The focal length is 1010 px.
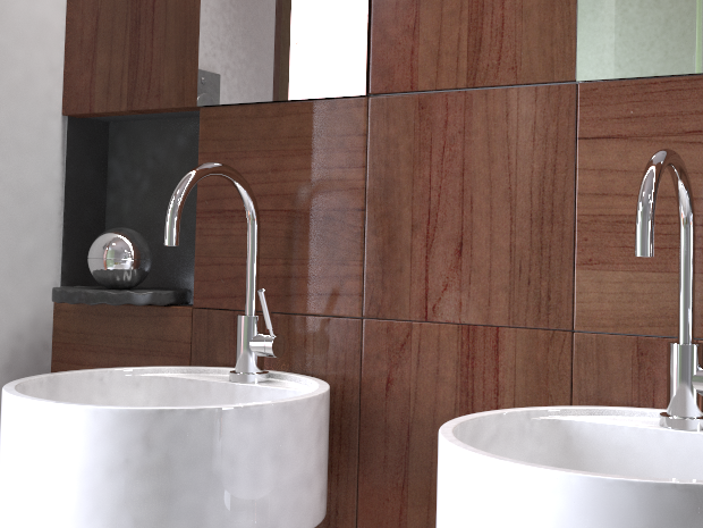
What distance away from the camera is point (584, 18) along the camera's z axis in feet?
4.11

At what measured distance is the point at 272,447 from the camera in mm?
1206

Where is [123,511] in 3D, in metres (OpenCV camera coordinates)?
(-0.25, 0.27, 1.15)

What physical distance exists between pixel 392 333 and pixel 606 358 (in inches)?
12.2

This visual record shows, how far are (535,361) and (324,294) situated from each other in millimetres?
339

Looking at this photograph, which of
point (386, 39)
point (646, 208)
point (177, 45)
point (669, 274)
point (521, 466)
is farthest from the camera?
point (177, 45)

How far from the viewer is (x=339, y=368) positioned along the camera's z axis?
4.79 ft

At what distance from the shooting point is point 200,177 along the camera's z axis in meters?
1.37

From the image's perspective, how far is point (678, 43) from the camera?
46.8 inches

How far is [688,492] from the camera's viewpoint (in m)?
0.80

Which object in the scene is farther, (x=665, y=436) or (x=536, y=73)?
(x=536, y=73)

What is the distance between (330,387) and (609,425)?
45 cm

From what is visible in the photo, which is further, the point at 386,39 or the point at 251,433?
the point at 386,39

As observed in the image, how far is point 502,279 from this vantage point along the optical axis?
132 cm

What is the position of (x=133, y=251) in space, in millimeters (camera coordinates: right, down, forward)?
(-349, -21, 1641)

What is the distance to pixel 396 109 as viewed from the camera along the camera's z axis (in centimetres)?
141

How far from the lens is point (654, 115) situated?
1.21 metres

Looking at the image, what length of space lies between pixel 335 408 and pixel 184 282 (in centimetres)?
45

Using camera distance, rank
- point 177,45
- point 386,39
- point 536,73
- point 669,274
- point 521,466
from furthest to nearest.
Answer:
point 177,45 > point 386,39 > point 536,73 > point 669,274 > point 521,466

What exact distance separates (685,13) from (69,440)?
0.88 meters

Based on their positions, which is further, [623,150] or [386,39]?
[386,39]

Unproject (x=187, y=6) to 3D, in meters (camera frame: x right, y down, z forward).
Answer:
(-0.26, -0.42, 1.62)

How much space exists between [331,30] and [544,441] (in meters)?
0.67
